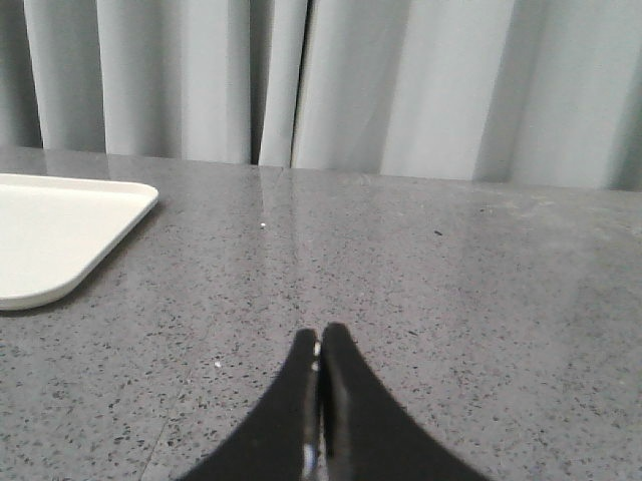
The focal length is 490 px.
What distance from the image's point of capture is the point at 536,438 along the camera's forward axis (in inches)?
9.03

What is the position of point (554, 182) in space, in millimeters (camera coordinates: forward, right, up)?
(639, 303, 59)

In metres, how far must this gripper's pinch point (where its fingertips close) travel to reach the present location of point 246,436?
0.047

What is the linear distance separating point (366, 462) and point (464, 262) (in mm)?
358

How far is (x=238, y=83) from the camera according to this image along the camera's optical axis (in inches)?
23.72

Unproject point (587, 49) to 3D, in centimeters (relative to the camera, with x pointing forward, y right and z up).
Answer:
(57.4, 31.0, 20.7)

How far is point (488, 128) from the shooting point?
0.608 meters

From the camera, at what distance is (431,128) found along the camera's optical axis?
61.7cm

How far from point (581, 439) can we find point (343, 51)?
0.472 m

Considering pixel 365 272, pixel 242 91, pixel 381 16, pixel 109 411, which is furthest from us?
pixel 242 91

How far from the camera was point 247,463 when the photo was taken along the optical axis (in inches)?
2.53

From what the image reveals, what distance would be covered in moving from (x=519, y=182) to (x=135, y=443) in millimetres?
561

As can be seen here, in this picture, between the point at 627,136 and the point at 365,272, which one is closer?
the point at 365,272

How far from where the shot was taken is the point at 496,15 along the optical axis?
55.4 cm

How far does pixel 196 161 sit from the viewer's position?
0.629 m

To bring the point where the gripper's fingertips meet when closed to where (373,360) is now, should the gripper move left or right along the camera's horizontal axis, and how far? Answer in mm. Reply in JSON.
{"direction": "right", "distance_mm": 28}

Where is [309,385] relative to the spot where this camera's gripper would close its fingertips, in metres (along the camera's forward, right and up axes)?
(-0.030, -0.004, 0.005)

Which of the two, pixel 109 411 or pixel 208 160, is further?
pixel 208 160

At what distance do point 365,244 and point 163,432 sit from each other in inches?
9.59

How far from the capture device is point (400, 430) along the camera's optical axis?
72mm

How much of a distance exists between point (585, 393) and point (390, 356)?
0.102 meters

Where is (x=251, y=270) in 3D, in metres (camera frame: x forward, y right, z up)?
(0.366, -0.049, -0.031)

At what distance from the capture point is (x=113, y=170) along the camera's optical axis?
57.3cm

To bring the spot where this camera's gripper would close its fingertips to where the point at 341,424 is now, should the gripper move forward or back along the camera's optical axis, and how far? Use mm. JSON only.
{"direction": "back", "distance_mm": 42}

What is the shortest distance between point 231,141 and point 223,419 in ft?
1.486

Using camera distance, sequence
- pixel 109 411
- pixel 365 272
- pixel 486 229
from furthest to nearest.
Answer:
pixel 486 229 > pixel 365 272 > pixel 109 411

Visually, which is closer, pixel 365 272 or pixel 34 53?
pixel 365 272
